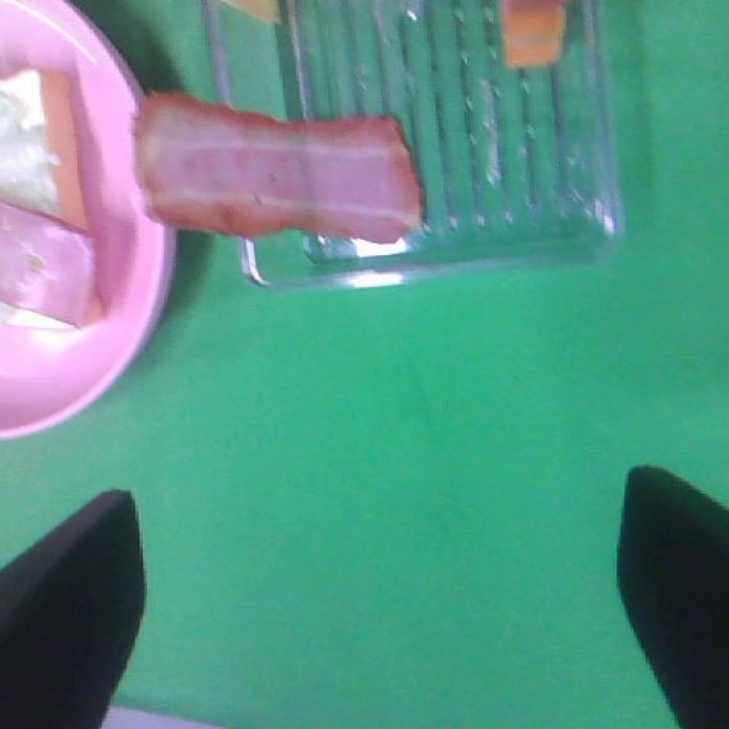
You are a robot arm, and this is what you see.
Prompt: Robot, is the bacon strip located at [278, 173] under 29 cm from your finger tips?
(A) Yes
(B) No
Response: (A) Yes

